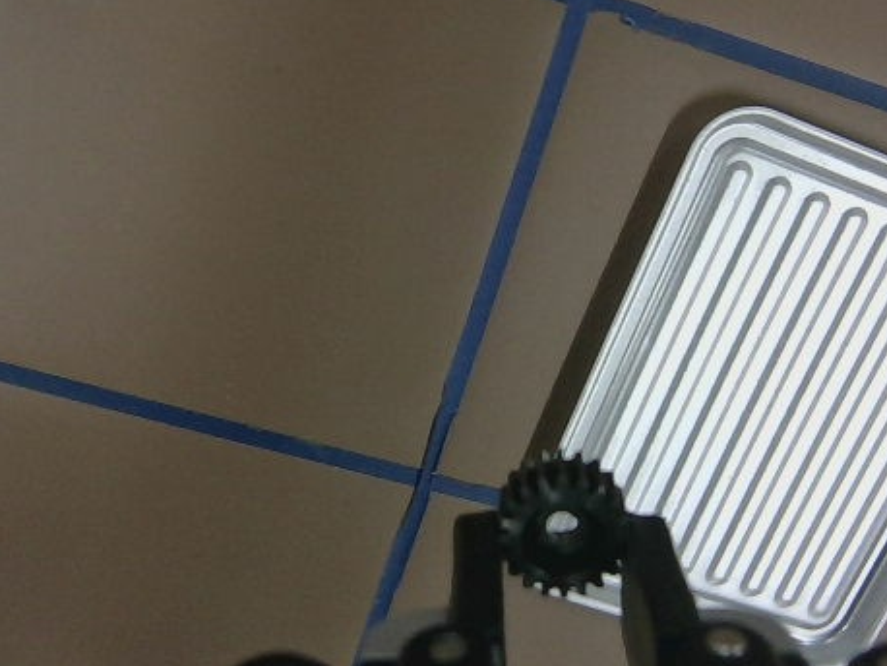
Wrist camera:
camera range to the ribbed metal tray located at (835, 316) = 421 millimeters
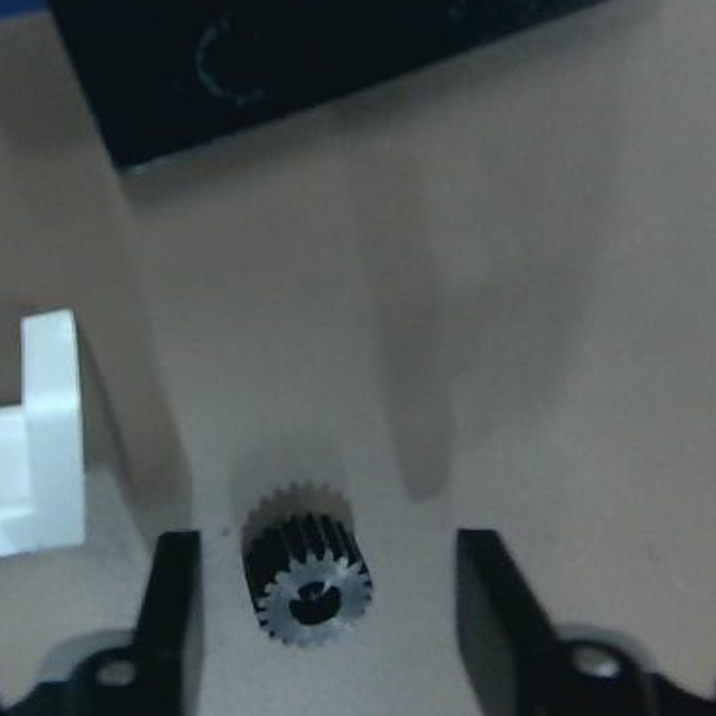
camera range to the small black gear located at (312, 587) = 162 millimeters
